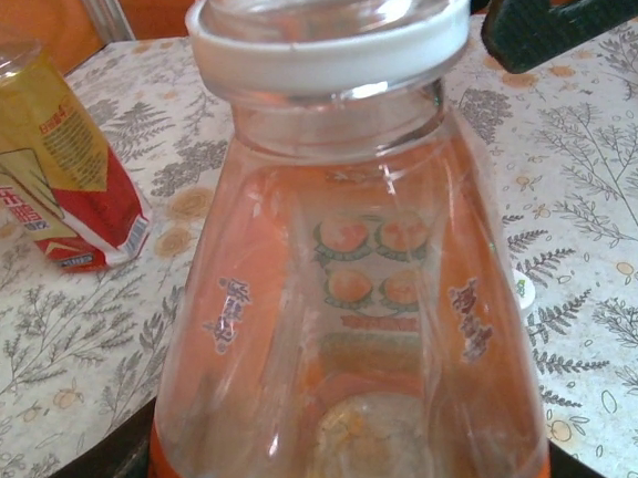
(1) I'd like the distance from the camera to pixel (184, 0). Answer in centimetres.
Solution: around 63.4 cm
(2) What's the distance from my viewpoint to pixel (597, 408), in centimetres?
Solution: around 18.9 cm
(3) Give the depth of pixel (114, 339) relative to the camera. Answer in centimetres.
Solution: around 26.0 cm
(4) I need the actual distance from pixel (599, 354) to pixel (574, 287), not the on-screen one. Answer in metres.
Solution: around 0.041 m
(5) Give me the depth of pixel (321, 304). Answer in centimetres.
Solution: around 25.5 cm
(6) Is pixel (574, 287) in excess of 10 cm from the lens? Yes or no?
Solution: yes
